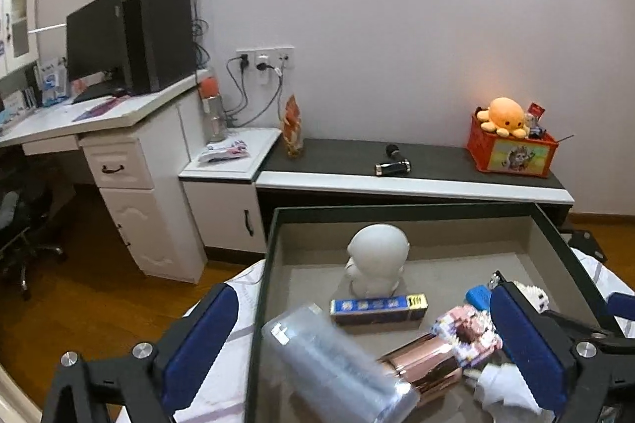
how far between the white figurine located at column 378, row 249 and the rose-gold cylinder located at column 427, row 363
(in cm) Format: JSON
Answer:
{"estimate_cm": 10}
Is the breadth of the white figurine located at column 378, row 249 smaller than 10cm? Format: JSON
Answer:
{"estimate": true}
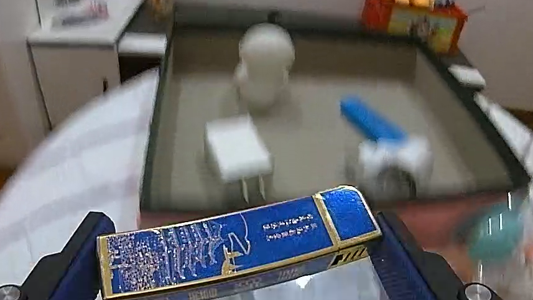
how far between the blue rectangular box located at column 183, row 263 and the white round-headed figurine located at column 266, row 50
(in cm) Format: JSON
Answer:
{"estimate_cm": 26}
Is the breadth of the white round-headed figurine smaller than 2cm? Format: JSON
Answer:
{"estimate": false}
